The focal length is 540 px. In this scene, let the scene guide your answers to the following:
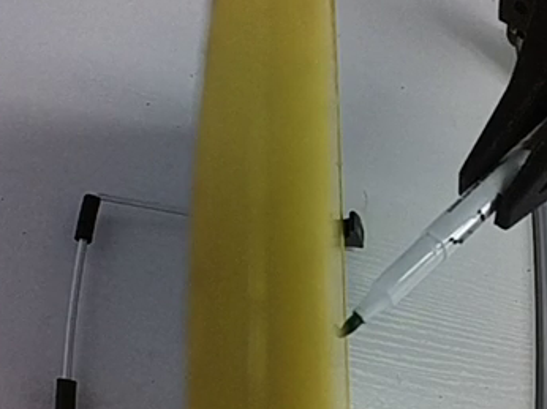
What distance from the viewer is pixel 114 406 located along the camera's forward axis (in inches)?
10.38

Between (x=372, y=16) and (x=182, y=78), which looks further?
(x=372, y=16)

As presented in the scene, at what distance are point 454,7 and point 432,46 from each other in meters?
0.09

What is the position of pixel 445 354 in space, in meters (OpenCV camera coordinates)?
(0.110, 0.098, 0.328)

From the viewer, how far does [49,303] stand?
280 mm

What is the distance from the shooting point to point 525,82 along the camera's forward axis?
0.15 metres

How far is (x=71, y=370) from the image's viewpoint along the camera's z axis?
0.874 feet

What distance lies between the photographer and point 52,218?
0.30 m

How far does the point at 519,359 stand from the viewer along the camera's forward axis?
0.34 m

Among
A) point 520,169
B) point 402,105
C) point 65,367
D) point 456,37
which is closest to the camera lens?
point 520,169

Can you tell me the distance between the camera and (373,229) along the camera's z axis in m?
0.36

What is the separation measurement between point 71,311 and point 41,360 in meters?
0.03

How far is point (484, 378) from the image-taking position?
1.069 ft

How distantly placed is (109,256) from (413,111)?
0.27 m

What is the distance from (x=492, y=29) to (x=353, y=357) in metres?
0.40

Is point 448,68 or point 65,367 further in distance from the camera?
point 448,68

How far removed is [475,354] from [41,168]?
306 mm

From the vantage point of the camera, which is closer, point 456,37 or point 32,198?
point 32,198

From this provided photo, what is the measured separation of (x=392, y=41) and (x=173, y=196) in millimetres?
256

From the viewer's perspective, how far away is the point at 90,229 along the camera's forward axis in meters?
0.30

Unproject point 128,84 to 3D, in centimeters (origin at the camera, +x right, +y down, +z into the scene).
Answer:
(-10.3, -8.4, 36.4)

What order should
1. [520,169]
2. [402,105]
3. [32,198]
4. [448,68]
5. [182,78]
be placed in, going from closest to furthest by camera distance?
[520,169] < [32,198] < [182,78] < [402,105] < [448,68]

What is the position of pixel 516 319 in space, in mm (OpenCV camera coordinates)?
(174, 84, 355)
